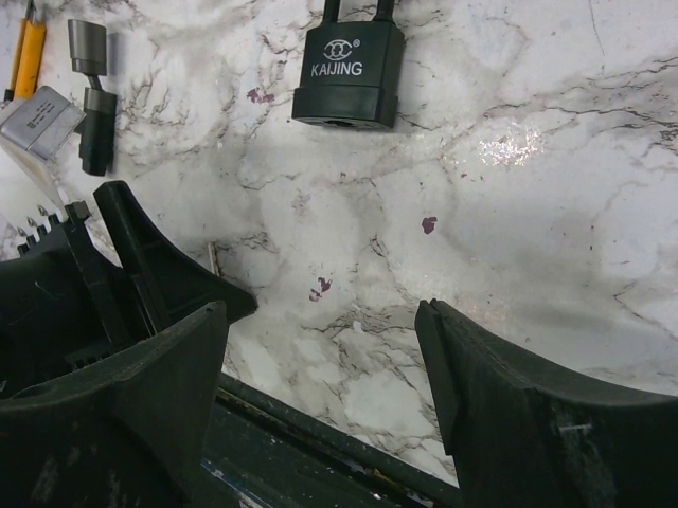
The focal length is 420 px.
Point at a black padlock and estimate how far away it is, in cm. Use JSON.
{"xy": [346, 89], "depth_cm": 20.5}
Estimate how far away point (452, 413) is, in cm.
11.3
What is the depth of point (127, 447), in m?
0.08
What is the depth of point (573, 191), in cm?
17.8
